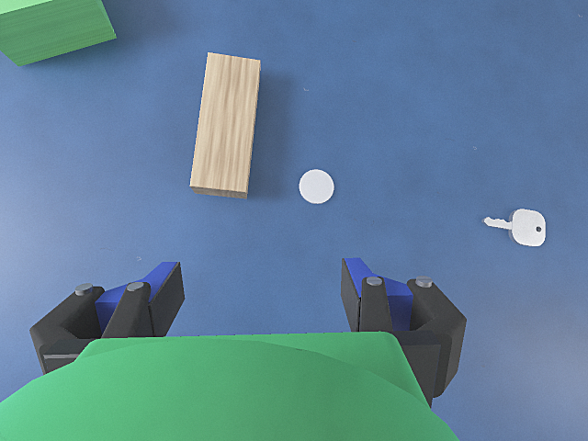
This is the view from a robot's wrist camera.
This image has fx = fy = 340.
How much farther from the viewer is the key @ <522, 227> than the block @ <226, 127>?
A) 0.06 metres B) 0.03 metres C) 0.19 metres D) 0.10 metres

B) 0.03 metres

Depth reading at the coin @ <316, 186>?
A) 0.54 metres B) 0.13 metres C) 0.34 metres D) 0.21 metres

D) 0.21 metres

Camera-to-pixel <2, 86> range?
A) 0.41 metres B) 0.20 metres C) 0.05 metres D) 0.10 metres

B) 0.20 metres

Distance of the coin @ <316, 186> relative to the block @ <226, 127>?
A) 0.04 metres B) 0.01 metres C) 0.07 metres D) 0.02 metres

C) 0.07 metres

